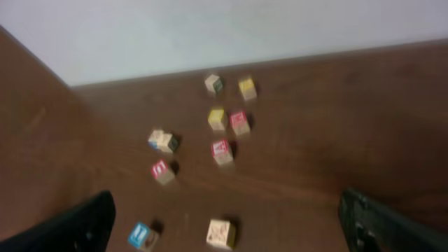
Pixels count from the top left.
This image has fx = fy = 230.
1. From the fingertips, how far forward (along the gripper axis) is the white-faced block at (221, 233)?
5.9 inches
